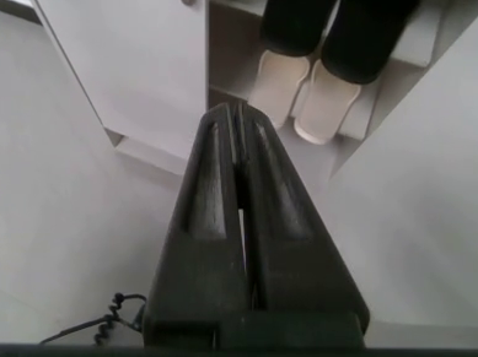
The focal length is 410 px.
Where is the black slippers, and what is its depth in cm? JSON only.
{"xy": [371, 17], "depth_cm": 53.8}
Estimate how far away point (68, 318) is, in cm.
103.7
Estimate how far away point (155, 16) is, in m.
0.546
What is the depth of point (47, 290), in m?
1.061
